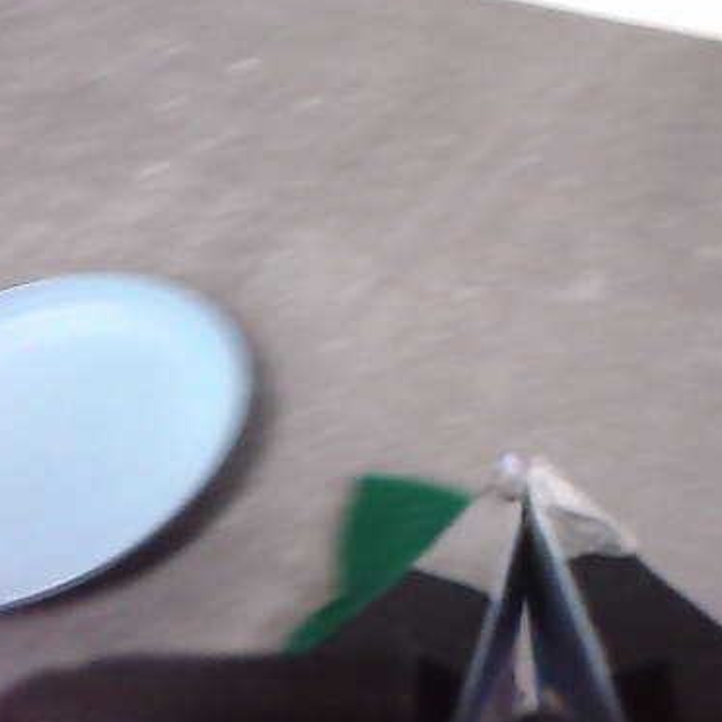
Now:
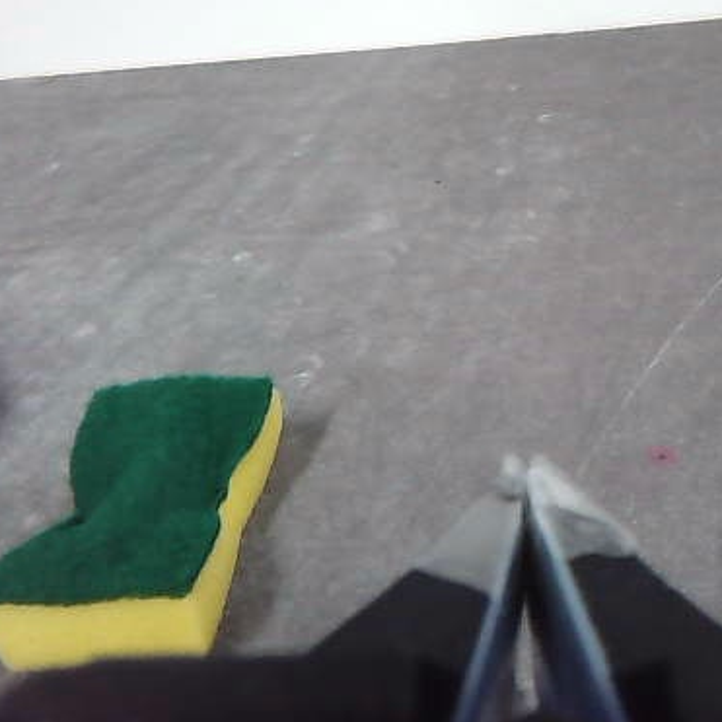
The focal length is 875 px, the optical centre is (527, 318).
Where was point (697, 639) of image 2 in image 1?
on the gripper
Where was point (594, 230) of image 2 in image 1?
out of view
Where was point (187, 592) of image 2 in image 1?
hidden
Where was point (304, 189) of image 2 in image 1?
[533, 217]
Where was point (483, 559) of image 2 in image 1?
on the gripper
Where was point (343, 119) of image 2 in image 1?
[576, 123]
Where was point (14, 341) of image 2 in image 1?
[281, 336]
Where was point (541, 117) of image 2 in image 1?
out of view
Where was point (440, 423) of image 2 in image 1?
hidden
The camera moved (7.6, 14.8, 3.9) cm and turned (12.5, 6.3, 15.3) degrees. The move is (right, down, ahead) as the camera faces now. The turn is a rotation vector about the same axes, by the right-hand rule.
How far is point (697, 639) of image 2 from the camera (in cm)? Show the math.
Same point in image 1: it moves with the camera, so can't triangulate
Estimated depth ~ 8.3 cm
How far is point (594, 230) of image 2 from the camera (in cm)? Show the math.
Same point in image 1: out of view, so can't triangulate
Estimated depth ~ 45.2 cm
